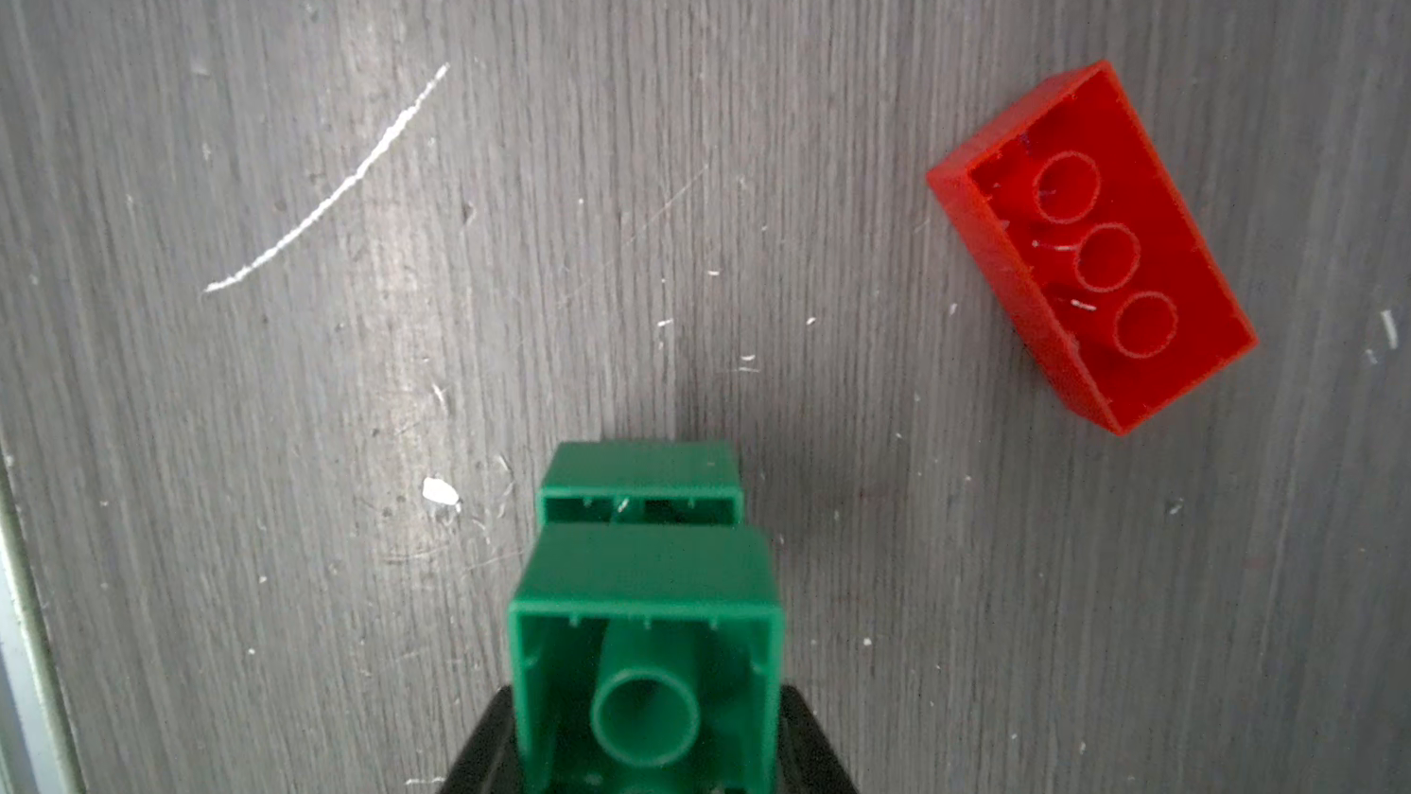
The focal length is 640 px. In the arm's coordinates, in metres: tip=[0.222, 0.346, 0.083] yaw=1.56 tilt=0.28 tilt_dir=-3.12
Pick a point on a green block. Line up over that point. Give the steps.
Green block: pixel (645, 569)
Spot straight below the gripper: (666, 717)
Error right in the image ≈ -0.003 m
Error up in the image ≈ 0.028 m
Image right, in the arm's axes = (cos(yaw), sin(yaw)) = (cos(1.56), sin(1.56)) = (0.011, 1.000)
Image up, in the arm's axes = (-sin(yaw), cos(yaw)) = (-1.000, 0.011)
Move = error right × image right + error up × image up = -0.003 × (0.011, 1.000) + 0.028 × (-1.000, 0.011) = (-0.028, -0.003) m
Goal = tip + move = (0.222, 0.346) + (-0.028, -0.003) = (0.194, 0.343) m
Length of the move = √((-0.028)² + (-0.003)²) = 0.028 m
Lined up before the move (within 0.02 m)? 0.028 ≥ 0.02, so no
